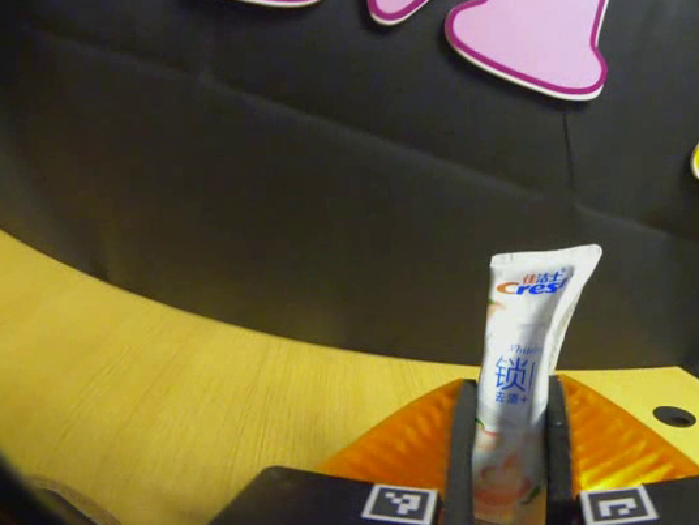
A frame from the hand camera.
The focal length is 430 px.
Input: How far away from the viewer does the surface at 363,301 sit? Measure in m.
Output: around 0.393 m
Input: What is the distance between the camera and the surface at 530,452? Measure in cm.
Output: around 10.3 cm
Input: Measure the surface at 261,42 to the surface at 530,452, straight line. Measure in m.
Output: around 0.334 m
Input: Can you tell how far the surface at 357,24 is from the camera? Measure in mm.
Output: around 276 mm
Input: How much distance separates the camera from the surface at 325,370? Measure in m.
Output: around 0.404 m
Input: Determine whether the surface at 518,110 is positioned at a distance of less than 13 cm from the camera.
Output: no
